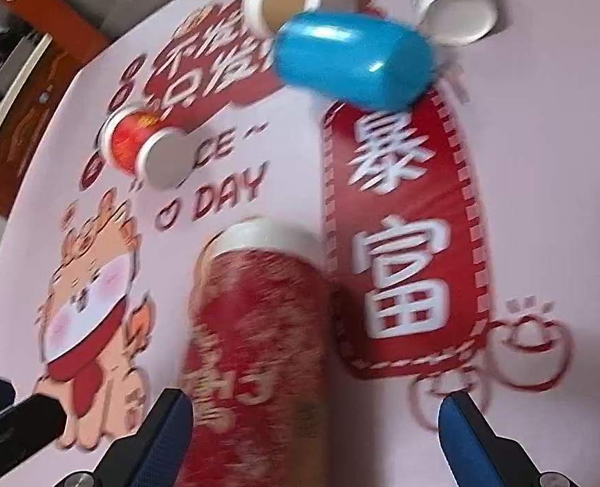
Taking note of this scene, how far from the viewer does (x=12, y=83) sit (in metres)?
1.44

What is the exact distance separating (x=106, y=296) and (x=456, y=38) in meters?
0.37

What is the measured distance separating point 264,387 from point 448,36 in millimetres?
278

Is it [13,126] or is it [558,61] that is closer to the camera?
[558,61]

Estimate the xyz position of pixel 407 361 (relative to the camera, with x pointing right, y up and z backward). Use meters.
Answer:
(0.055, -0.060, -0.208)

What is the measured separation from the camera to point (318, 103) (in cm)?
33.0

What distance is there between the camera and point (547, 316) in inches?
7.11

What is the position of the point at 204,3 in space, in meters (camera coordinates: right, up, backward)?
(-0.154, 0.389, -0.591)

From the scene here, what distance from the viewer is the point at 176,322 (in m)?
0.30

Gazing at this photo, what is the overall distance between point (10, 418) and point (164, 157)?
0.868 feet

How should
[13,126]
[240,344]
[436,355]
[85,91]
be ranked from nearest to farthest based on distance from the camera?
[240,344] → [436,355] → [85,91] → [13,126]

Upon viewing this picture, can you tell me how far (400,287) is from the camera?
22.8 centimetres

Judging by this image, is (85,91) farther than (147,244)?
Yes

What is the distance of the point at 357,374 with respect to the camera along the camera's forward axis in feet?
0.72

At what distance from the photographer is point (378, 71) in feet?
0.81

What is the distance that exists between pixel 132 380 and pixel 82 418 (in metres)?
0.08

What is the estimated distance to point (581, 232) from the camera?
0.19 meters

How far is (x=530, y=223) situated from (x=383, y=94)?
12.1cm

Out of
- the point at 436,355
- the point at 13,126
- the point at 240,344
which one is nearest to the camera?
the point at 240,344

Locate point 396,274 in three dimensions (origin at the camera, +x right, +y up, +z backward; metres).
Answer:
(0.054, -0.017, -0.232)

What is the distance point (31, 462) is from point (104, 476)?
0.40 metres

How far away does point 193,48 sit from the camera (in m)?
0.52

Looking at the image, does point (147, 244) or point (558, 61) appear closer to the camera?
point (558, 61)
